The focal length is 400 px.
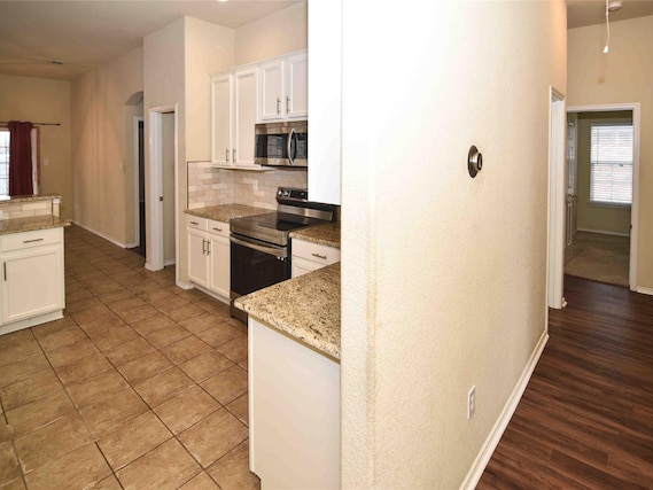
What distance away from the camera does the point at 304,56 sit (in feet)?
11.2

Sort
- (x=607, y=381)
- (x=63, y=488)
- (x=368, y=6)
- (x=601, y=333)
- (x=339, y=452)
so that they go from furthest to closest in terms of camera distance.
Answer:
(x=601, y=333) → (x=607, y=381) → (x=63, y=488) → (x=339, y=452) → (x=368, y=6)

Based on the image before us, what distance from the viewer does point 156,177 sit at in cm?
524

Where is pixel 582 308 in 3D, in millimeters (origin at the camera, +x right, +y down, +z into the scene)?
(2664, 658, 4152)

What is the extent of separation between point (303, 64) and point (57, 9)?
113 inches

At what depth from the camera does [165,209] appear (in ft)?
18.2

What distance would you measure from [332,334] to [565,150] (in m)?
3.37

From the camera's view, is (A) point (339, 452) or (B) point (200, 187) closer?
(A) point (339, 452)

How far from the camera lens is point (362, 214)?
1.06 meters

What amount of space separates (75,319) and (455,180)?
12.7ft

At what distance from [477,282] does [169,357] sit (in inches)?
96.8

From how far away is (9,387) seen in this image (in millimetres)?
2745

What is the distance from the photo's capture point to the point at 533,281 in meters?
2.77

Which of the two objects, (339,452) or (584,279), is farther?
(584,279)

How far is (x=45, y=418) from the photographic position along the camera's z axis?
241cm

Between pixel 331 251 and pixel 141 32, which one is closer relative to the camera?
pixel 331 251

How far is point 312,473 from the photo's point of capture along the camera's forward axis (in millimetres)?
1523

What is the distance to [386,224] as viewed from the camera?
1097 mm

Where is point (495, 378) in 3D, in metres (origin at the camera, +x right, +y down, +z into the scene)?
(0.88, 0.70, 2.09)

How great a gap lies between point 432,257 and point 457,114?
1.78ft

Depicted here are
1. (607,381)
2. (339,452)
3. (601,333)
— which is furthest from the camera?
(601,333)

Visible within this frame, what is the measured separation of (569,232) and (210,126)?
5.30 metres

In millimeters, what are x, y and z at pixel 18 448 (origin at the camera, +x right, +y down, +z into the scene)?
(-1649, 1090, 2163)
